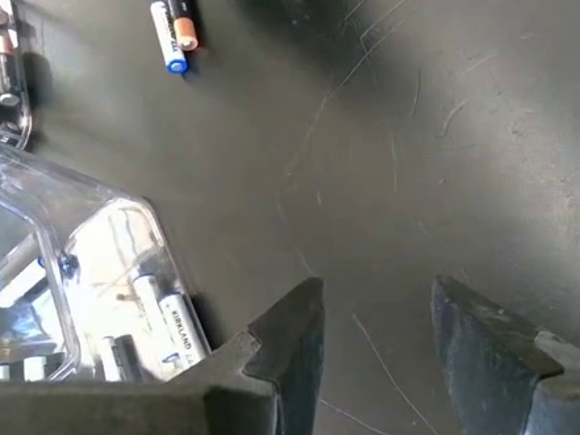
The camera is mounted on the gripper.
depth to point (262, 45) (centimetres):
23
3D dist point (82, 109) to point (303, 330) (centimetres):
28
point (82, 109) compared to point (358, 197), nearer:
point (358, 197)
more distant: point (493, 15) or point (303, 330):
point (493, 15)
